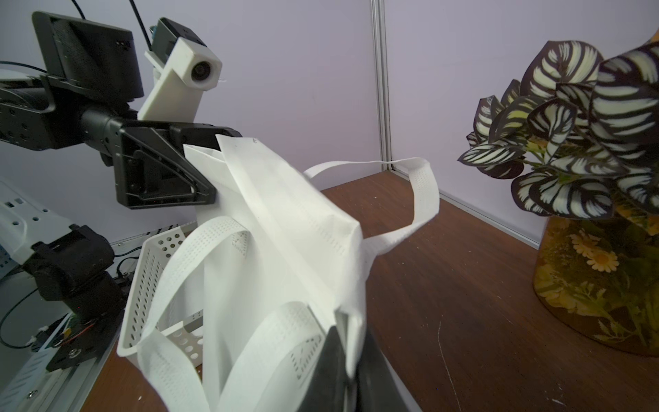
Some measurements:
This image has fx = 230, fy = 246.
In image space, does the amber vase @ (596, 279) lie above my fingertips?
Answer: yes
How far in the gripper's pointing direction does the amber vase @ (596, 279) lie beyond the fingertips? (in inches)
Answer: 5.2 in
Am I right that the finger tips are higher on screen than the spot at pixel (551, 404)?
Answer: yes
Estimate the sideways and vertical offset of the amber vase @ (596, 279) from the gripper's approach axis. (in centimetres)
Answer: right by 27.7 cm, down by 9.0 cm
